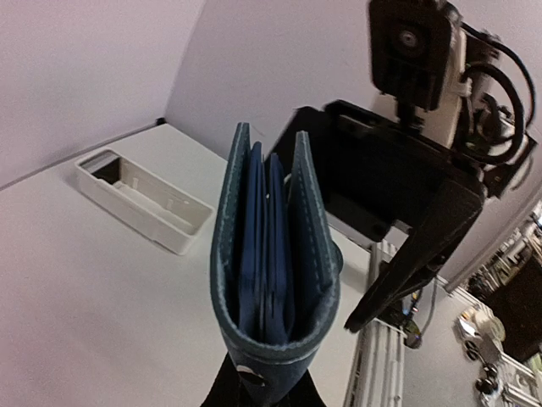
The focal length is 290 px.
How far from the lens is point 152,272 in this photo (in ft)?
1.42

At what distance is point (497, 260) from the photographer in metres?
2.25

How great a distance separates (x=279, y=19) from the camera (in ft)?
2.07

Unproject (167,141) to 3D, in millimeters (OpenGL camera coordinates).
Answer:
(-263, 157, -755)

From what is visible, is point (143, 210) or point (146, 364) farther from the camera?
point (143, 210)

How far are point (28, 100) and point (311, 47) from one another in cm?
62.9

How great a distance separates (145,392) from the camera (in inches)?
11.29

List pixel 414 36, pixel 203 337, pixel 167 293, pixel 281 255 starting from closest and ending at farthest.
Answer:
pixel 281 255 < pixel 414 36 < pixel 203 337 < pixel 167 293

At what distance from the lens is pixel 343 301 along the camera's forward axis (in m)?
0.56

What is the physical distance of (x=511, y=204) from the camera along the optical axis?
60.1 cm

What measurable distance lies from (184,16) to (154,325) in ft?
2.33

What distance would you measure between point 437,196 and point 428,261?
1.23 inches

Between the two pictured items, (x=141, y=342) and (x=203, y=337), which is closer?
(x=141, y=342)

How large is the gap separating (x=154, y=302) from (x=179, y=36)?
26.11 inches

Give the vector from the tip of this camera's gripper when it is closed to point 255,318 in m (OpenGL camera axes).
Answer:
(-0.001, 0.028, 0.037)

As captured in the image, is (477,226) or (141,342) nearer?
(141,342)

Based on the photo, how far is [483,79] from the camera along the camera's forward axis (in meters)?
0.15

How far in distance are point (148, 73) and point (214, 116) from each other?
0.749 feet

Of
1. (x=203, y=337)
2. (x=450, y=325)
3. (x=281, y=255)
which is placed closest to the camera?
(x=281, y=255)

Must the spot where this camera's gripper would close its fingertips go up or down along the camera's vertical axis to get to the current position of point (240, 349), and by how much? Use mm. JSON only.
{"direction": "up", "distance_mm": 26}

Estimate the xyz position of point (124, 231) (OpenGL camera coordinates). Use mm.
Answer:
(-245, -57, -469)

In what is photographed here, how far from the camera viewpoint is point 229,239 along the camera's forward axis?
0.06 metres

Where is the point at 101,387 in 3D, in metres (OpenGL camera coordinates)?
(-0.198, -0.231, -0.264)

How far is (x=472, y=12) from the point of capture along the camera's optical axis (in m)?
0.46

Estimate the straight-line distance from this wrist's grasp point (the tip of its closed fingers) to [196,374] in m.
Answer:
0.32

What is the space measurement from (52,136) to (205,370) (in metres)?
0.53

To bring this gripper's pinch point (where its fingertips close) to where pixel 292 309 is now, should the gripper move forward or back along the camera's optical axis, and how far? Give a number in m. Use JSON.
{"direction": "back", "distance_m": 0.034}
